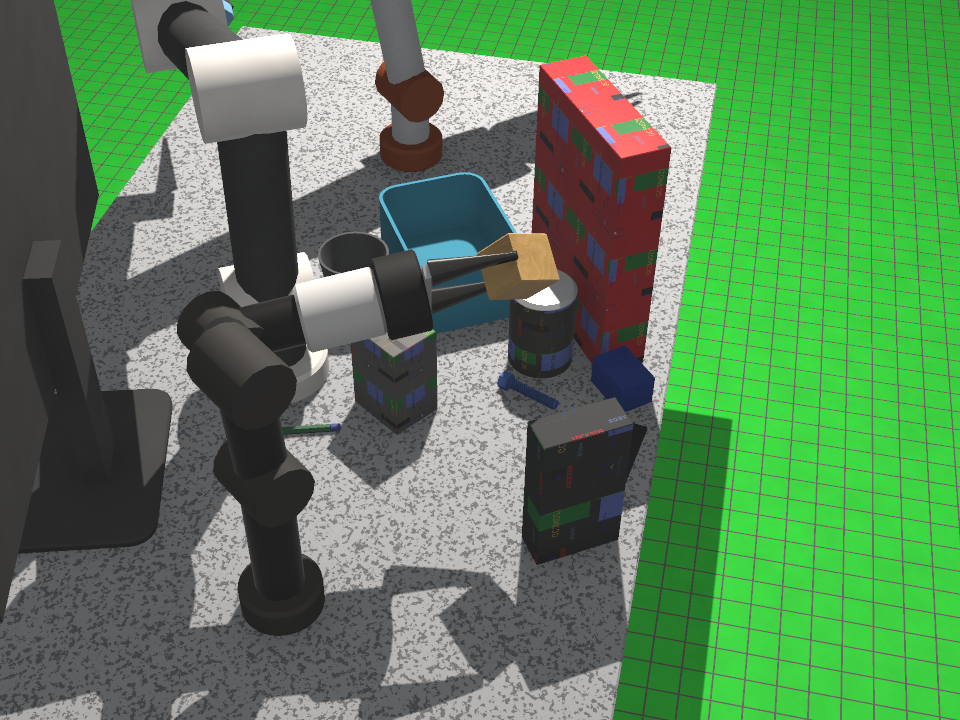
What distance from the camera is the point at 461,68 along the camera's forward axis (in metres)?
1.960

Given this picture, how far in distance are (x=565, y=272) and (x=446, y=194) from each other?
227 mm

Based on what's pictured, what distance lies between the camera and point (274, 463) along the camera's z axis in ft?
3.491

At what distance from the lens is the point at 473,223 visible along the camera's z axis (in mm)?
1654

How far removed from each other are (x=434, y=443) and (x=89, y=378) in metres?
0.363

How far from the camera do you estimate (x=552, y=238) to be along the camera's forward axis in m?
1.489

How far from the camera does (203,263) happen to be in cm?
160.4

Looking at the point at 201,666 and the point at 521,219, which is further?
the point at 521,219

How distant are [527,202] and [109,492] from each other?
2.250 feet

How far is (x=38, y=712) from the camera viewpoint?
1.135 metres

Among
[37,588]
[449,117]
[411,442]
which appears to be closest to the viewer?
[37,588]

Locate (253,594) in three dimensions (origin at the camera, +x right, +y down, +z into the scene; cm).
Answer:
(-21.0, 21.7, 118.9)

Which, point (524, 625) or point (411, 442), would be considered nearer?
point (524, 625)

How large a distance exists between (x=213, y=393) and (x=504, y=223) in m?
0.627

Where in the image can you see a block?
(623, 378)

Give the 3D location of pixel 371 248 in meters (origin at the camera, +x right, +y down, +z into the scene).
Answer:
(-0.129, -0.132, 1.521)

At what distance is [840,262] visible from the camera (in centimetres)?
271.1

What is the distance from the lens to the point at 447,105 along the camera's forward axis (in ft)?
6.173
